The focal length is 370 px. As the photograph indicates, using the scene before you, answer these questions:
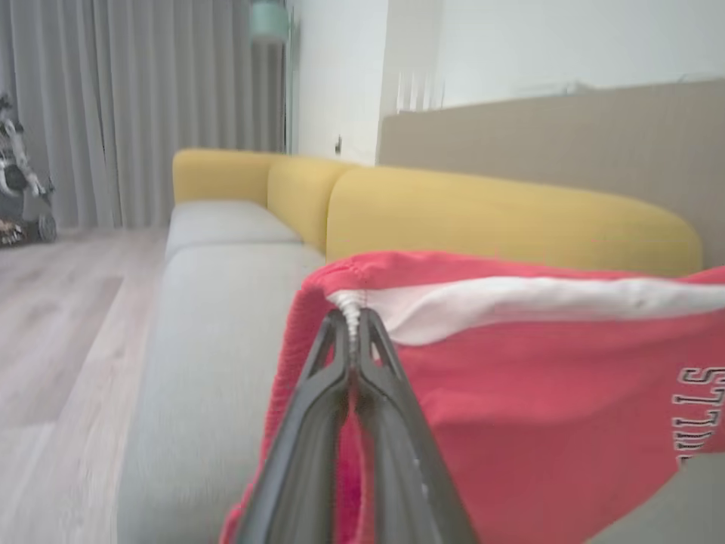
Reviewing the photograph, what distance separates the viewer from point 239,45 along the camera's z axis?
3162 millimetres

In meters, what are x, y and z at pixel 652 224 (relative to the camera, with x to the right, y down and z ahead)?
(0.447, -0.074, 0.574)

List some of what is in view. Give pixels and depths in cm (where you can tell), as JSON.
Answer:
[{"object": "grey seat", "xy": [221, 302], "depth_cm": 85.3}, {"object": "garment", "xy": [546, 394]}]

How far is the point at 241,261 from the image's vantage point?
1186mm

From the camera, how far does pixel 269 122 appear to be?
3430 mm

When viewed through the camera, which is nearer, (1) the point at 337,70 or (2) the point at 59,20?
(1) the point at 337,70

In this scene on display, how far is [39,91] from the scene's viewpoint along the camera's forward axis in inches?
103.78

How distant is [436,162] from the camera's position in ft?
4.506

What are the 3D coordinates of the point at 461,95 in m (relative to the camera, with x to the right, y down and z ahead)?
(0.426, -0.765, 1.635)

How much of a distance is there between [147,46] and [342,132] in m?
2.007

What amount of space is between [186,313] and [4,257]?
2.228 m

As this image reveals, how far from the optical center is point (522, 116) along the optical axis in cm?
101.5

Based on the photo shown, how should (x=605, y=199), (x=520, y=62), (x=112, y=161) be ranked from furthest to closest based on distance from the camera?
(x=112, y=161) → (x=520, y=62) → (x=605, y=199)

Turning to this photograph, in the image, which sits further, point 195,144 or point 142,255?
point 195,144

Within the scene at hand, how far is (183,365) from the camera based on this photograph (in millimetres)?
617

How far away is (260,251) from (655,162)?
3.681ft

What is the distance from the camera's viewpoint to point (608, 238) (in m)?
0.541

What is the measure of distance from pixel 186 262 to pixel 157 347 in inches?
21.29
